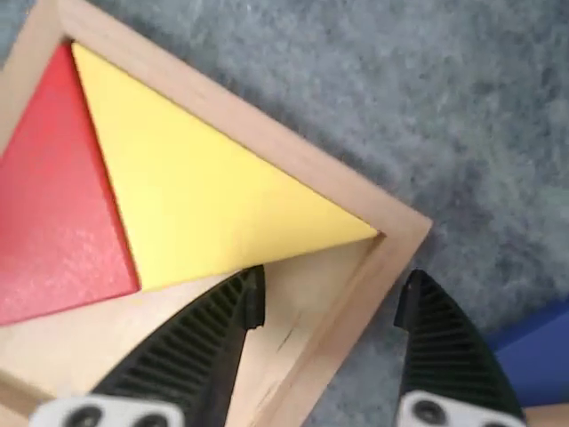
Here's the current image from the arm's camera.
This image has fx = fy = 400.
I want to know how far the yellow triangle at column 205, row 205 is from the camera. 11.5 cm.
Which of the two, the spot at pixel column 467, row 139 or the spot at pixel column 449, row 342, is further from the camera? The spot at pixel column 467, row 139.
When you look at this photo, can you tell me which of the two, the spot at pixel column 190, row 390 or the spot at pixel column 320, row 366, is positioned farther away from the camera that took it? The spot at pixel column 320, row 366.
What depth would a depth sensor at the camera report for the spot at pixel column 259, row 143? 11.1 cm.
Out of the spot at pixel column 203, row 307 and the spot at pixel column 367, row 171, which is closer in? The spot at pixel column 203, row 307.
